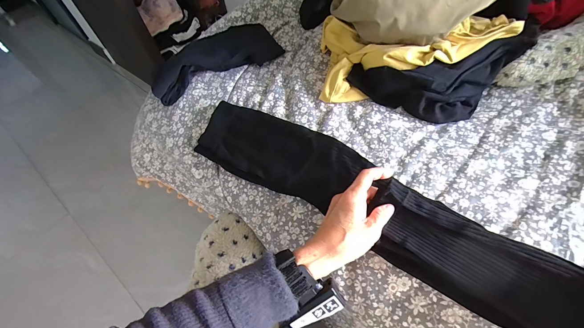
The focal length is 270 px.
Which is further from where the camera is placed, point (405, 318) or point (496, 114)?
point (496, 114)

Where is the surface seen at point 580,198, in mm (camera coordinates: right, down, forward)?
(370, 44, 341)

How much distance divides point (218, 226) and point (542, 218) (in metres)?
0.465

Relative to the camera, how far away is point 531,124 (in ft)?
1.378

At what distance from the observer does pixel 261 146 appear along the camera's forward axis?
1.438ft

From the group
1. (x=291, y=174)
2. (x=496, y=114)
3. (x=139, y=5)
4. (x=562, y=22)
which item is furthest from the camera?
(x=139, y=5)

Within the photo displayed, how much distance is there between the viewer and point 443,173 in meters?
0.391

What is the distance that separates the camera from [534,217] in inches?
13.36

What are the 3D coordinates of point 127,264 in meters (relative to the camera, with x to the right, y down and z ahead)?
(-0.646, 0.395, 1.045)

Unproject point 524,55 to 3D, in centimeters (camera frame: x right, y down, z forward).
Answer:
(38.0, -17.8, 43.4)

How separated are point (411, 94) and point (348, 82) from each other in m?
0.108

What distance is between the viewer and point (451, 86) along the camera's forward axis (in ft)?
1.398

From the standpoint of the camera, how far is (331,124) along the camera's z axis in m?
0.454

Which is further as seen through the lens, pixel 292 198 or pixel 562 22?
pixel 562 22

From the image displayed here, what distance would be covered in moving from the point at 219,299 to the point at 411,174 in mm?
307

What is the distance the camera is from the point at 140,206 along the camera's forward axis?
4.147 feet

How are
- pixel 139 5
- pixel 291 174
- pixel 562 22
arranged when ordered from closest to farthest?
pixel 291 174 < pixel 562 22 < pixel 139 5

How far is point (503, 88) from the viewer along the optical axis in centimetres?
47.5

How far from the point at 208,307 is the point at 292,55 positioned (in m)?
0.502

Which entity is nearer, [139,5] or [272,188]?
[272,188]

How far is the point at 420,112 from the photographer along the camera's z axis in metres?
0.439

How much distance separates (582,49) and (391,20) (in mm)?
307

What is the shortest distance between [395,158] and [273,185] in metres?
0.194
